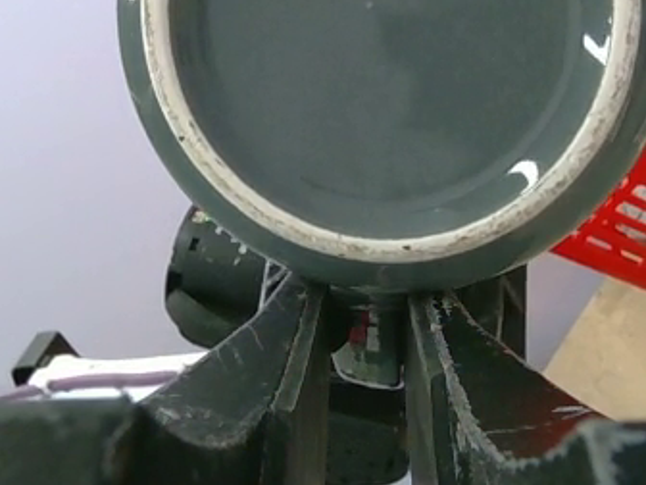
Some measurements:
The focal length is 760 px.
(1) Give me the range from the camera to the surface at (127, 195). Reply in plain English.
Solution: Somewhere near 75.2 centimeters.
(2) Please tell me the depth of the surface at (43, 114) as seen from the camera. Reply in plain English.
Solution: The surface at (43, 114) sits about 73.1 centimeters away.
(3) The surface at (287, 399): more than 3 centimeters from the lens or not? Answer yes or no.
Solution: yes
